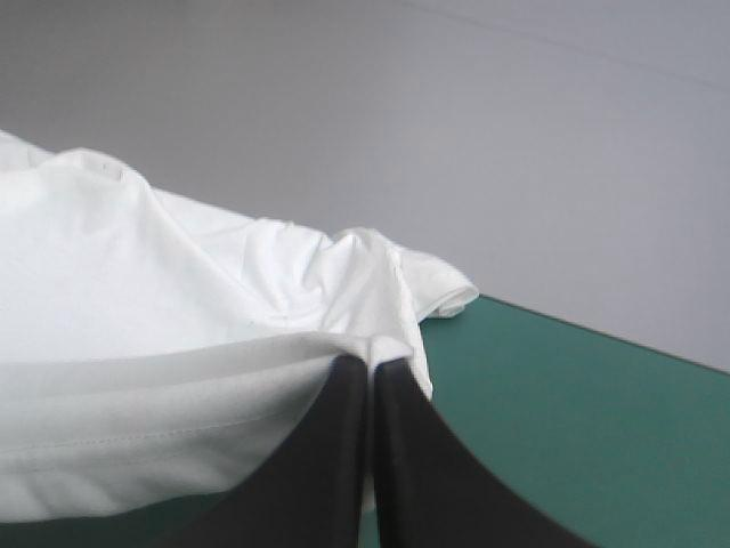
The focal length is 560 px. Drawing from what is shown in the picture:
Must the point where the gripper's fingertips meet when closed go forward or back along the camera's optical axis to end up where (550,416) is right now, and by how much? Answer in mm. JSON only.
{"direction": "forward", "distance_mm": 291}

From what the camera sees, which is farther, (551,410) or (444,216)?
(444,216)

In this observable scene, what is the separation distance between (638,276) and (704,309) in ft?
0.194

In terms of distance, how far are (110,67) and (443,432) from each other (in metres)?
0.603

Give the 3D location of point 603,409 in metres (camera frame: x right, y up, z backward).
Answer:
(0.177, -0.119, -0.419)

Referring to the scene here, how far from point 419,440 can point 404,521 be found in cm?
2.1

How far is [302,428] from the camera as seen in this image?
8.8cm

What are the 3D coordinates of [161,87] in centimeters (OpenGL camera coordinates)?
(-20.6, 16.2, -57.5)

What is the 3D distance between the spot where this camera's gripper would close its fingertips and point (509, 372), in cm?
33.4

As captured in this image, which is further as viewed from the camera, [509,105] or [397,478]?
[509,105]

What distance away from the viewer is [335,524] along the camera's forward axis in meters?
0.063

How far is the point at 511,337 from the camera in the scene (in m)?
0.449

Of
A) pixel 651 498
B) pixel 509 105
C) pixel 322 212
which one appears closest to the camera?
pixel 651 498

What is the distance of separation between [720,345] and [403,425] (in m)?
0.482

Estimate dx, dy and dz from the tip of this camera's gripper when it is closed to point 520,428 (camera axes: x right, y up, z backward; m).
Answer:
(0.111, -0.098, -0.285)

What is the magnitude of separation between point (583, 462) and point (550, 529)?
377 mm

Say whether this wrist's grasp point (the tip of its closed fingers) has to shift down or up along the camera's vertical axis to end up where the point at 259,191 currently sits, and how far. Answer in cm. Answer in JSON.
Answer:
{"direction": "up", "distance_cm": 8.3}

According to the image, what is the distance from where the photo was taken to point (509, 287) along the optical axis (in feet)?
1.584

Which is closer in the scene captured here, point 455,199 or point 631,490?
point 631,490

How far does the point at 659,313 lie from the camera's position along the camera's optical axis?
484 mm

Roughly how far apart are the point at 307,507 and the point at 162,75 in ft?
1.943

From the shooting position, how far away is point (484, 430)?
40.4cm

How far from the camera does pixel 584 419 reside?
413 mm

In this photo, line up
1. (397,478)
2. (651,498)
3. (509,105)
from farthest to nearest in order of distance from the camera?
(509,105), (651,498), (397,478)

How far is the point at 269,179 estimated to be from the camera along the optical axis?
523mm

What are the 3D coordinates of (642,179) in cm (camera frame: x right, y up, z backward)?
(28.2, 6.8, -57.5)

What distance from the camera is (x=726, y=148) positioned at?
61.8 cm
